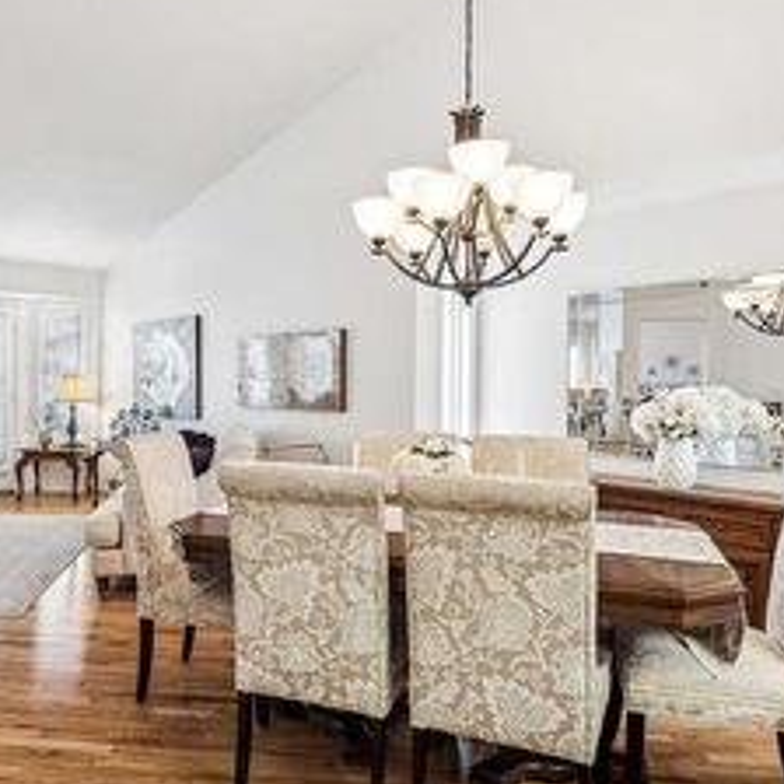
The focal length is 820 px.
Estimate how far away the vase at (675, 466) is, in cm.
343.8
